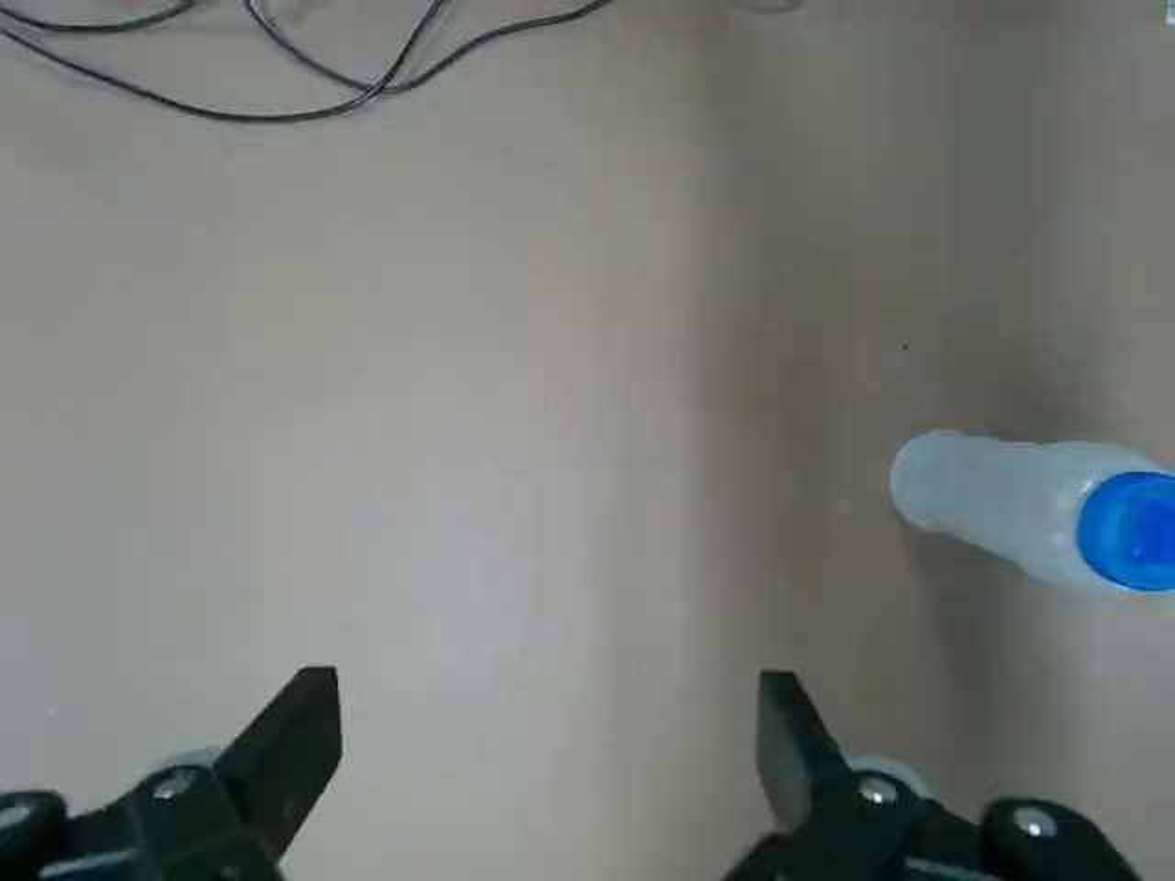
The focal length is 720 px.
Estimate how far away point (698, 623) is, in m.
0.62
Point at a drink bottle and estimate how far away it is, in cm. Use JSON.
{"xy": [1029, 512], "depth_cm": 42.0}
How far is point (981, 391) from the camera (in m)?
0.60
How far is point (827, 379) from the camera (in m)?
0.60
